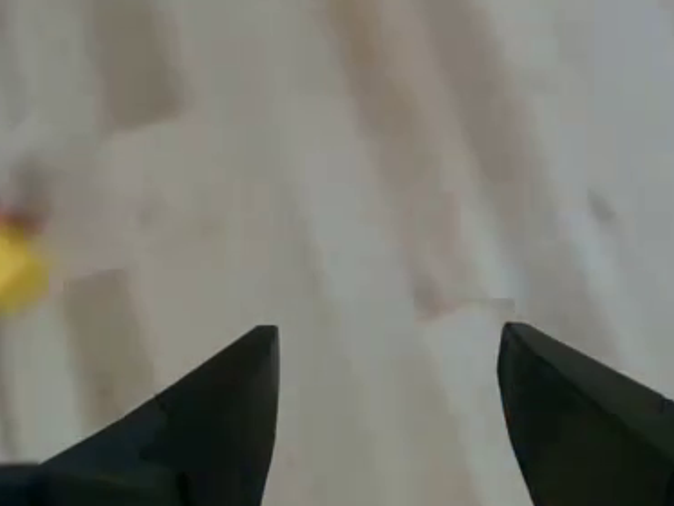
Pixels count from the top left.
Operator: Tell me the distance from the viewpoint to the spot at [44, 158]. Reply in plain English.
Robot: I'd estimate 12.8 in.
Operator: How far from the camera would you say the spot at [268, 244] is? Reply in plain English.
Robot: The spot at [268, 244] sits about 11.9 in away.
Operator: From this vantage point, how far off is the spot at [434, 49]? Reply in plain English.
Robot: I'd estimate 12.5 in.
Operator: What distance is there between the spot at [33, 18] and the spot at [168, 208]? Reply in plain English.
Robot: I get 5.9 in.
